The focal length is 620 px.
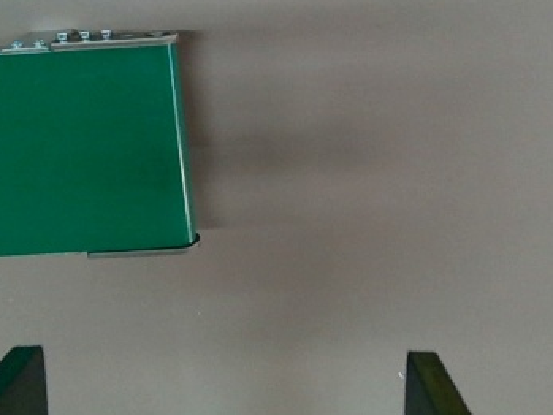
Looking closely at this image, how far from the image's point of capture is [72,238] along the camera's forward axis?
45.0 cm

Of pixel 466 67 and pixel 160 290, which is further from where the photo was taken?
pixel 160 290

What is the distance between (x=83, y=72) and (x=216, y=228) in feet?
0.616

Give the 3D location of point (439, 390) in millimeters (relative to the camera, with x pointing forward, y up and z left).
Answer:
(132, -38, -34)

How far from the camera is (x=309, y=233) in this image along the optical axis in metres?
0.535

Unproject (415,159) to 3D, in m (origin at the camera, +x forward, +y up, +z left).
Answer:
(0.506, 0.040, -0.115)

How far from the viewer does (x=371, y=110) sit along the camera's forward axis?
48.5 centimetres

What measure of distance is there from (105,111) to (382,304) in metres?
0.308

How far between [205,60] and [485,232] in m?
0.282

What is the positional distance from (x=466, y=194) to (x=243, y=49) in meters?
0.224

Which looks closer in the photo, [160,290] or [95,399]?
[160,290]

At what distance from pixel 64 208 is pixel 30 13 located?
0.149m

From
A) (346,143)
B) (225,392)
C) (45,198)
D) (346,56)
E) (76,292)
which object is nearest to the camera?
(45,198)

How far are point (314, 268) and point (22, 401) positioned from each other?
1.380 ft

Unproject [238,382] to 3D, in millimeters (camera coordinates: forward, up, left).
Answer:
(609, -167, 37)

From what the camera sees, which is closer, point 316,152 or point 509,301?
point 316,152

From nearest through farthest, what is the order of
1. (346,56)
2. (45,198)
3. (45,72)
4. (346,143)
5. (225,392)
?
(45,72)
(45,198)
(346,56)
(346,143)
(225,392)

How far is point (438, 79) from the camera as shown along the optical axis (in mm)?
475

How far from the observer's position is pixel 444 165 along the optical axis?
0.509m

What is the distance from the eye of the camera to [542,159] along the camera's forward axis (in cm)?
50.9

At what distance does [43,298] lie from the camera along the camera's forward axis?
22.02 inches

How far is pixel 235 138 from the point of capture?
0.493 meters

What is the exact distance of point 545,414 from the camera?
638mm
